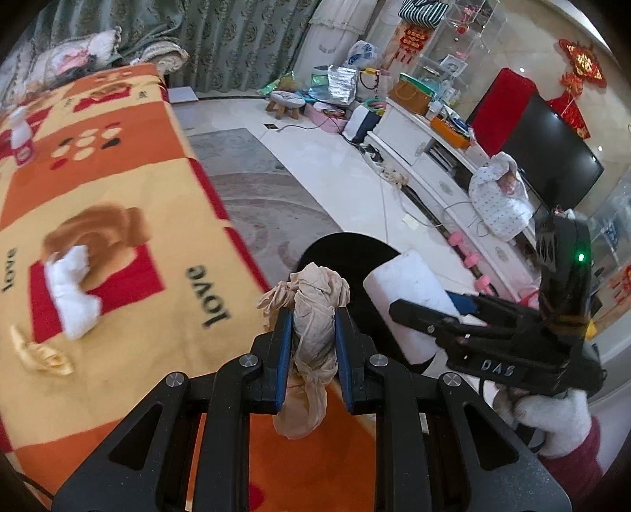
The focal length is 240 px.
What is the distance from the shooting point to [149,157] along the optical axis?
25.6 centimetres

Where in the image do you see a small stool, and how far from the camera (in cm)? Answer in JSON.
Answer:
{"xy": [286, 102], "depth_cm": 149.4}

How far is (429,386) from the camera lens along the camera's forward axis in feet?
0.216

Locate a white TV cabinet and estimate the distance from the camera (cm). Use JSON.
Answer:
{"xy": [434, 166], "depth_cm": 133.1}

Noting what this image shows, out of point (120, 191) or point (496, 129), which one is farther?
point (496, 129)

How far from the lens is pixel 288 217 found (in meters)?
0.980

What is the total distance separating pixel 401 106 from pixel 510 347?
1.637 meters

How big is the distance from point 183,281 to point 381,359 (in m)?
0.176

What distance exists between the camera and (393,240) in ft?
3.783

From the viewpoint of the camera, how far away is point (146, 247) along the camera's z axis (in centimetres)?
19.1

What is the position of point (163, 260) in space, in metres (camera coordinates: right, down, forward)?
(-0.135, 0.003, 0.191)

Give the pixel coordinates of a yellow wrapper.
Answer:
(40, 355)

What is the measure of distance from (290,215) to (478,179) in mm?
1054

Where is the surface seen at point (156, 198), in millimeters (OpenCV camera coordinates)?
(-174, -66, 225)

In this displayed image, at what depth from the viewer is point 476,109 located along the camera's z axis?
1207 mm

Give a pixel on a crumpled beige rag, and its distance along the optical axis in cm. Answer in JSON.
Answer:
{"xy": [316, 311], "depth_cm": 11.2}

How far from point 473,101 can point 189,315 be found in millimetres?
2037

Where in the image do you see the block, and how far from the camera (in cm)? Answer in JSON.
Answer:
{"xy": [410, 284], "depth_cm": 18.0}

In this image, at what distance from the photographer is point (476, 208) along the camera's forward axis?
45.33 inches

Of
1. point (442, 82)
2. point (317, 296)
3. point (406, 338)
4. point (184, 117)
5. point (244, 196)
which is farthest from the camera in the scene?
point (442, 82)

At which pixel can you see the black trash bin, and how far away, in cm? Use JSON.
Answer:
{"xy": [339, 248], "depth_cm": 31.3}

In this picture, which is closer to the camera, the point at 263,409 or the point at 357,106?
the point at 263,409

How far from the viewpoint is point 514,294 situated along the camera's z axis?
1.101m
